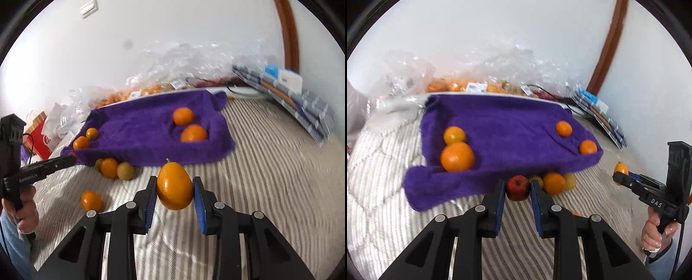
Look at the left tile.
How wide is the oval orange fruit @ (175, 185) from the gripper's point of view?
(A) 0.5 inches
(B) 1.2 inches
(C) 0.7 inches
B
